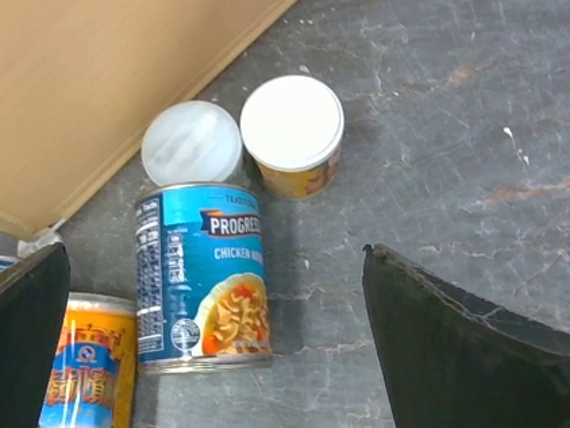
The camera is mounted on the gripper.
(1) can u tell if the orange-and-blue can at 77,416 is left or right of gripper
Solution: Left.
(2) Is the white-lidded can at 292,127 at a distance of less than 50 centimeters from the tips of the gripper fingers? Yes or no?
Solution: Yes.
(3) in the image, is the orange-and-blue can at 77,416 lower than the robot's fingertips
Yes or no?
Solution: Yes.
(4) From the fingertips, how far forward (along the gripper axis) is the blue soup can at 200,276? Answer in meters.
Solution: 0.079 meters.
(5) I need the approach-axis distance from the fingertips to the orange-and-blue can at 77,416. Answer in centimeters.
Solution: 1.8 centimeters.
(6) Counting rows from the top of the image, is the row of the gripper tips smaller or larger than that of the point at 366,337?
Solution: Smaller.
